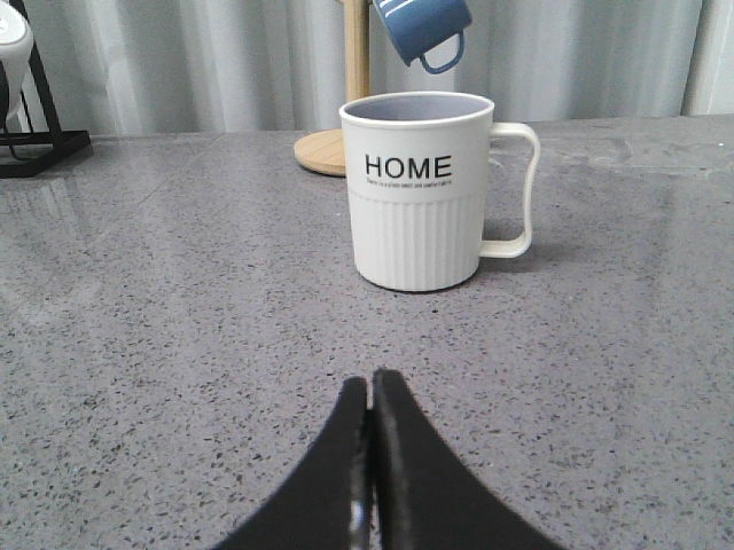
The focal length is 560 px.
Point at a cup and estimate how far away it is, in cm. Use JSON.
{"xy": [416, 146], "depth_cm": 26.5}
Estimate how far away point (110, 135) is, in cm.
70.2
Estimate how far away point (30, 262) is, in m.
0.37
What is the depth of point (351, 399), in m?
0.10
